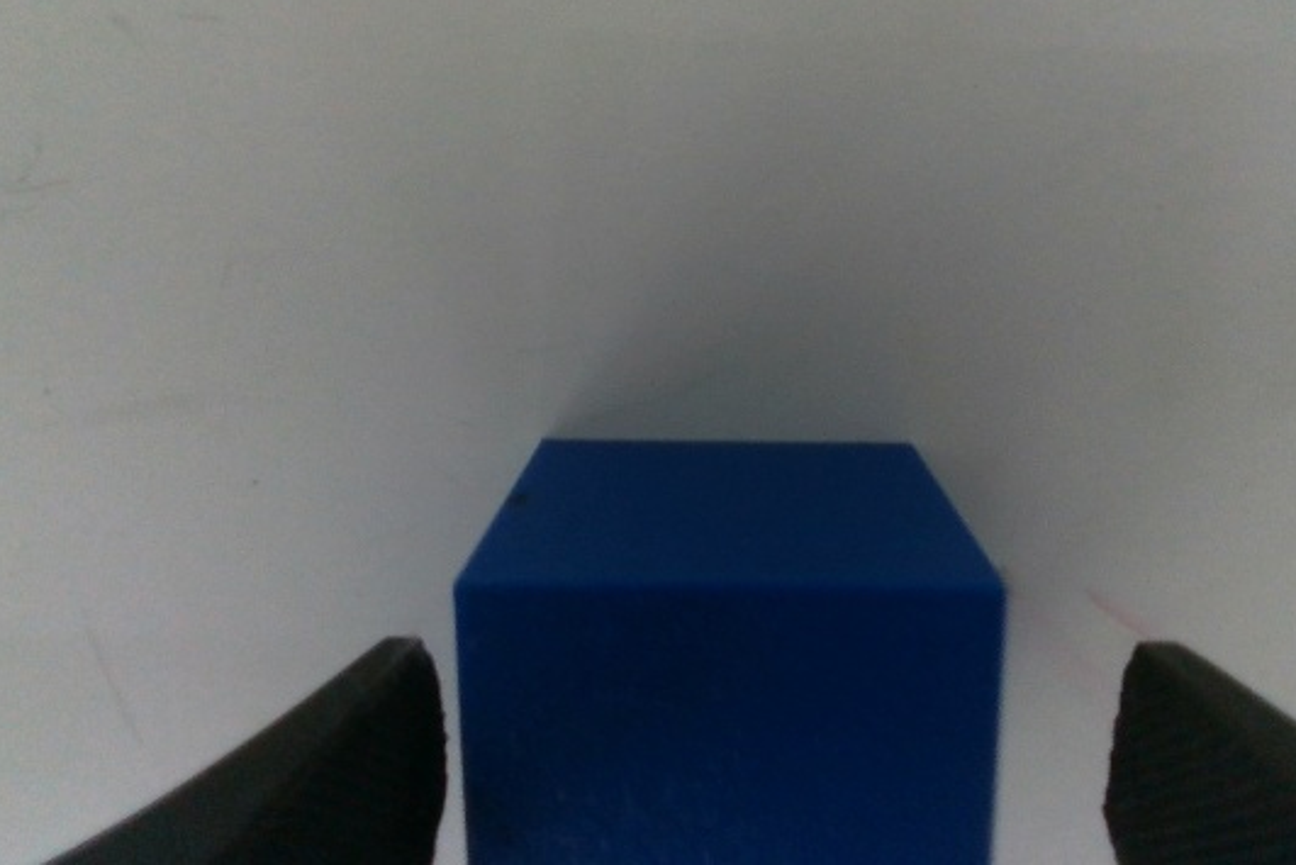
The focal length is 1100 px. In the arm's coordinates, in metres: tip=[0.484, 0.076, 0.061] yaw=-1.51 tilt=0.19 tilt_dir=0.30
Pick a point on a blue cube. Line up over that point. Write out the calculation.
Blue cube: pixel (727, 644)
Going straight down, the gripper lands at: (783, 717)
Error right in the image ≈ -0.005 m
Error up in the image ≈ 0.011 m
Image right, in the arm's axes = (cos(yaw), sin(yaw)) = (cos(-1.51), sin(-1.51)) = (0.061, -0.998)
Image up, in the arm's axes = (-sin(yaw), cos(yaw)) = (0.998, 0.061)
Move = error right · image right + error up · image up = -0.005 · (0.061, -0.998) + 0.011 · (0.998, 0.061) = (0.011, 0.006) m
New position = tip + move = (0.484, 0.076) + (0.011, 0.006) = (0.495, 0.082) m
Distance to move = √(0.011² + 0.006²) = 0.013 m
Lined up already (within 0.02 m)? 0.013 < 0.02, so yes
